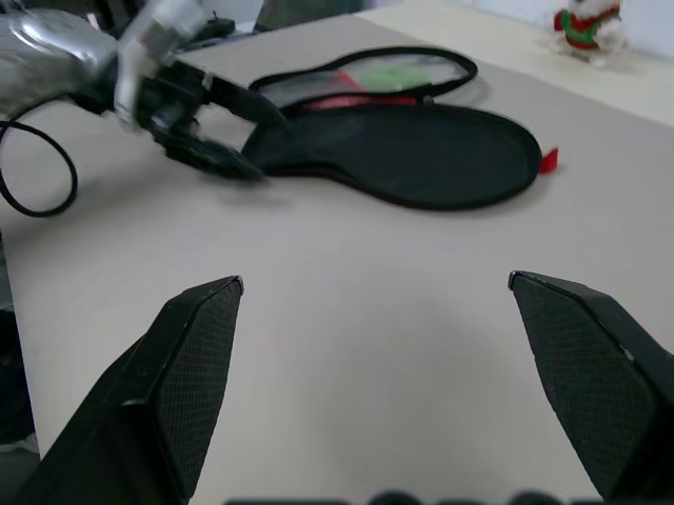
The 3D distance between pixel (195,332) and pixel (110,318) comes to 23 centimetres.
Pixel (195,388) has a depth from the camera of 7 centimetres.
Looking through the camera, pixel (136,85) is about 32 centimetres away.
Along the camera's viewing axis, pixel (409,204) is 33 centimetres out.
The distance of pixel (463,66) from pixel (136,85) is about 41 centimetres.
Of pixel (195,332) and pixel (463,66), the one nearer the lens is pixel (195,332).
